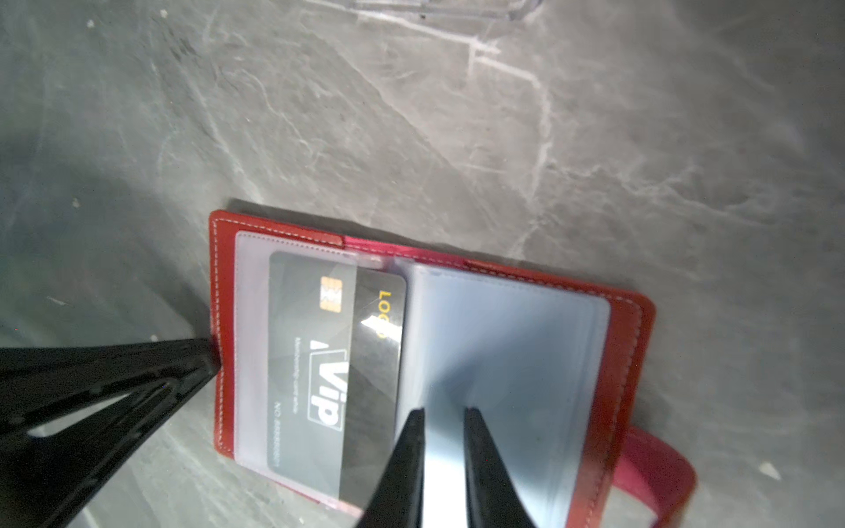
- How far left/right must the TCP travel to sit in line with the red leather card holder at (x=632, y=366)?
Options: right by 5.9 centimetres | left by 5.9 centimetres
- right by 5.9 centimetres
